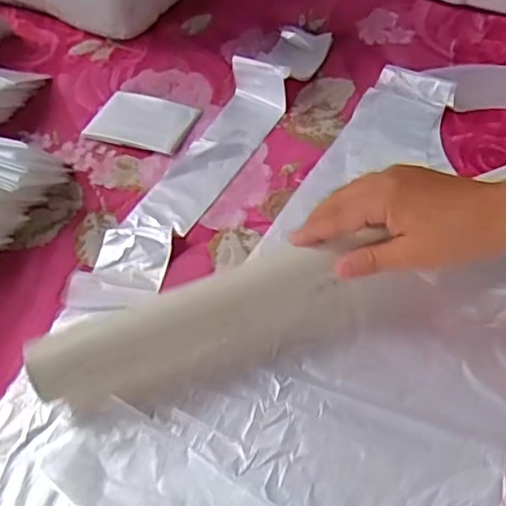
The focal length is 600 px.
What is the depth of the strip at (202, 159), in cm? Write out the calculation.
Edge pixels: (300, 29), (118, 282)
Actual size: about 26.5 cm
Size in the image = sqrt((300 - 118)^2 + (282 - 29)^2) = 312 px
Distance = focal length * actual size / size in the image = 600 * 26.5 / 312 = 51.0 cm
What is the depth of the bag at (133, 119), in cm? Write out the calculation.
Edge pixels: (82, 134), (200, 111)
Actual size: about 10.6 cm
Size in the image = sqrt((200 - 82)^2 + (134 - 111)^2) = 120 px
Distance = focal length * actual size / size in the image = 600 * 10.6 / 120 = 53.0 cm
